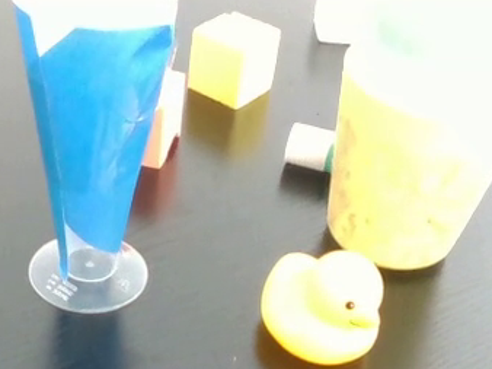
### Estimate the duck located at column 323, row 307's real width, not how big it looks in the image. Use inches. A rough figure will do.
2

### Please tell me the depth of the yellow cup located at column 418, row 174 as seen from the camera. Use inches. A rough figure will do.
15

